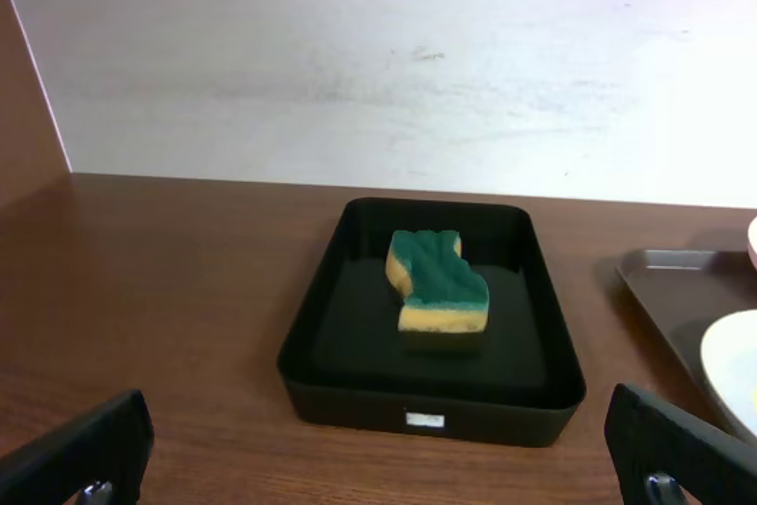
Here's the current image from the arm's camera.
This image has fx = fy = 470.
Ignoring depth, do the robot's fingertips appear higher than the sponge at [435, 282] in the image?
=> No.
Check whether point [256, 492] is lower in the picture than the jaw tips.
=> Yes.
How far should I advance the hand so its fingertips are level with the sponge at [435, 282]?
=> Looks like 25.8 centimeters.
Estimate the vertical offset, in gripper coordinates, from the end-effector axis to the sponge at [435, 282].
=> Go 12.0 centimeters down.
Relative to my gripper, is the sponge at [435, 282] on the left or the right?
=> I'd say right.
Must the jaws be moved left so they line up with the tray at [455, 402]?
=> No.
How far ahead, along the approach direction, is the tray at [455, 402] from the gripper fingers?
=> It's 12.5 centimeters.
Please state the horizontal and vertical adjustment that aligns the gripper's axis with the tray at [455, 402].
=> Shift 4.2 centimeters right and 12.0 centimeters down.
